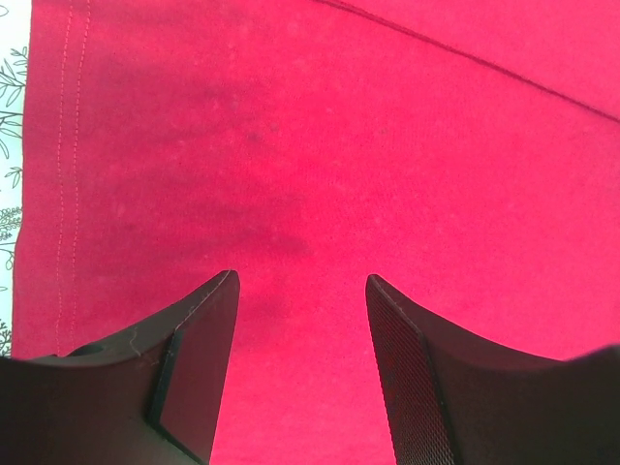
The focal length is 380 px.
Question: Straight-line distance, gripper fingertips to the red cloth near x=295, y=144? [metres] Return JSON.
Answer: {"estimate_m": 0.065}

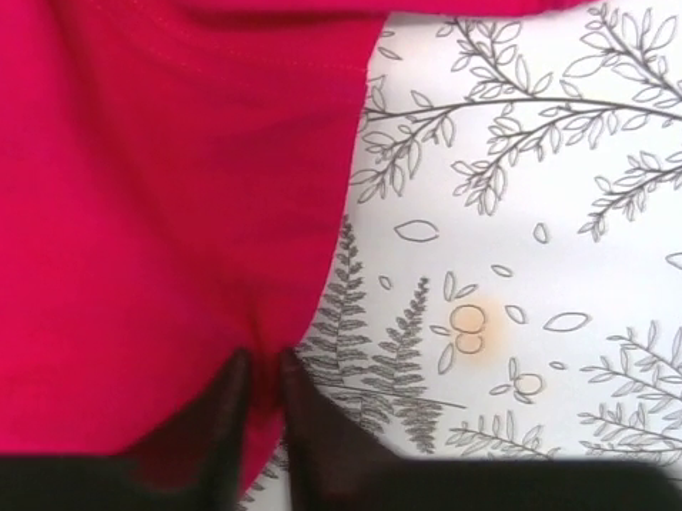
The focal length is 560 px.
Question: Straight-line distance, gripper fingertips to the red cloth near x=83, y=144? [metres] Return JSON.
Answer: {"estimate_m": 0.072}

